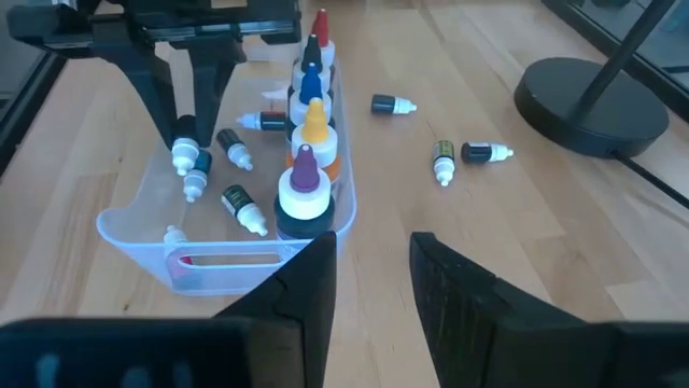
Question: please estimate depth for pixel (x=469, y=235)
I need it in inches.
Answer: 11.3 inches

Question: Which has the lower depth value, pixel (x=289, y=336) or pixel (x=276, y=91)?
Answer: pixel (x=289, y=336)

Question: Pixel (x=231, y=277) — depth? I need it in inches.
Answer: 8.4 inches

Question: What's the z-distance of pixel (x=47, y=128) from the camera? I need it in inches.
Answer: 13.1 inches

Question: Range to pixel (x=532, y=94)? I need it in inches.
Answer: 14.9 inches

Question: Checking: how far is pixel (x=236, y=18) from my camera right now? I need it in inches.
Answer: 9.1 inches

